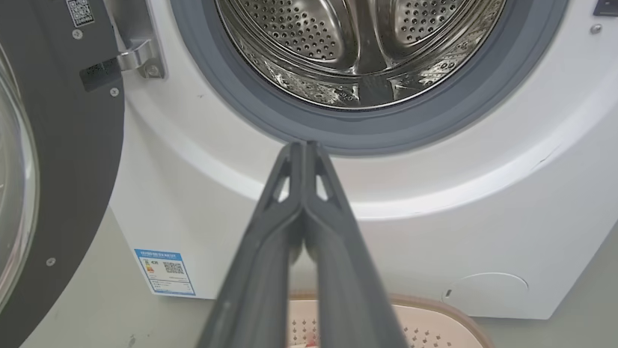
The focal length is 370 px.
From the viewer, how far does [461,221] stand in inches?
17.24

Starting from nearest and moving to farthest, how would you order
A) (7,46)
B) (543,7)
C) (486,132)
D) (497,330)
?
(7,46) → (543,7) → (486,132) → (497,330)

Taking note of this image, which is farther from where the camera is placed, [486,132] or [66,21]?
[486,132]

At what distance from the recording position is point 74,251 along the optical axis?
33.7 cm

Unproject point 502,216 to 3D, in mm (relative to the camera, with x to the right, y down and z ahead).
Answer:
(222, 49, 428)

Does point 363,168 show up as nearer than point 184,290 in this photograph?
Yes

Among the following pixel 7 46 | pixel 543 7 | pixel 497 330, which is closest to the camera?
pixel 7 46

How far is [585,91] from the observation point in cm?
33.6

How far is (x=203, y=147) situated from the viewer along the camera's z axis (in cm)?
42.6

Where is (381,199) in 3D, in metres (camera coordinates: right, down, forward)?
(0.088, 0.030, 0.452)

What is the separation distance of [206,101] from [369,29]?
1.473ft

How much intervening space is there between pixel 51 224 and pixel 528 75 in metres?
0.44

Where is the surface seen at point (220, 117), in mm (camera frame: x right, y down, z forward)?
(-97, -62, 398)

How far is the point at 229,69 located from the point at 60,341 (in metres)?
0.53

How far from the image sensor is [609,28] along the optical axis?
0.30 metres

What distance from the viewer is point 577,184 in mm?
387

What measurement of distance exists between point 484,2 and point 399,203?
44.7cm

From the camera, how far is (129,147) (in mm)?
408

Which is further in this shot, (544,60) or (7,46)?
(544,60)

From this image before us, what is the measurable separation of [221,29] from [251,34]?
364 mm

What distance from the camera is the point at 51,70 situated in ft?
0.86

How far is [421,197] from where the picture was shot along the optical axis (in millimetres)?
441

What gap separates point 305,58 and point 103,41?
0.52 metres
